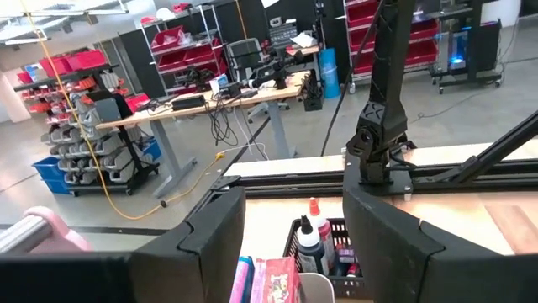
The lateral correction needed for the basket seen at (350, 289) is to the right.
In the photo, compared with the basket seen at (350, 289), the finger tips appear higher.
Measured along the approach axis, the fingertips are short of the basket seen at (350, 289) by 16.5cm.
